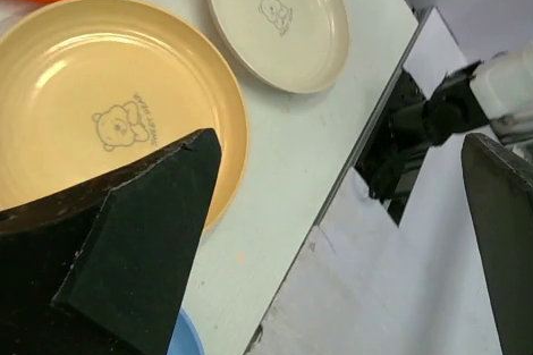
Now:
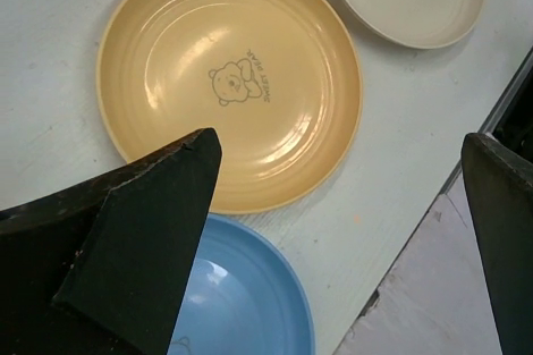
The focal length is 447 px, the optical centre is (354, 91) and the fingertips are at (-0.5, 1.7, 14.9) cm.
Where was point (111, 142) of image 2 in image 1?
out of view
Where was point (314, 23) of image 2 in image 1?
[201, 66]
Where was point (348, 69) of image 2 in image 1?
[235, 111]
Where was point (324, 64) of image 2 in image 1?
[211, 106]
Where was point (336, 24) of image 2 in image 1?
[222, 67]
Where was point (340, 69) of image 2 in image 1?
[227, 111]
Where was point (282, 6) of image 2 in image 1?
[170, 49]
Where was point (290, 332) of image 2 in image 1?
out of view
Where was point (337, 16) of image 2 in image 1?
[223, 59]
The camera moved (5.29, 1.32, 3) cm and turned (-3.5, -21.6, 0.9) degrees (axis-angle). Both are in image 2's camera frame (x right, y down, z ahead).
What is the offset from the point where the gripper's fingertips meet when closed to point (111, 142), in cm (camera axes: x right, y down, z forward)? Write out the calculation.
Same point in image 1: out of view, so can't triangulate
Estimated depth ~ 30.4 cm
Right of the camera ~ -16.7 cm
Down from the camera ~ 3.5 cm
From the fingertips = (right, down, depth) - fingertips = (-16.7, 3.5, 30.4) - (-0.5, 1.7, 14.9) = (-16.2, 1.8, 15.5) cm
Would the fingertips close on that exact spot? no
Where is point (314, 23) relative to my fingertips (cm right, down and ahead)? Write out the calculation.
Same point in image 1: (201, 66)
Lens distortion: small
Without the rotation = (201, 66) rotated by (3.5, 21.6, -0.9) degrees = (374, 41)
Disparity in x = 374 - 314 = 60 px
Pixels from centre = 374 - 354 = 20 px
Depth = (focal length * move right - pixels from centre * move ahead) / disparity = (447 * 5.29 - 20 * 3) / 60 = (2364.63 - 60) / 60 = 2304.63 / 60 = 38.4 cm
Right of the camera = (x - centre x) * depth / focal length = (314 - 354) * 38.4 / 447 = -3.4 cm
Down from the camera = (y - centre y) * depth / focal length = (23 - 91) * 38.4 / 447 = -5.8 cm
From the fingertips = (right, down, depth) - fingertips = (-3.4, -5.8, 38.4) - (-0.5, 1.7, 14.9) = (-2.9, -7.5, 23.5) cm
Would the fingertips close on that exact spot? no
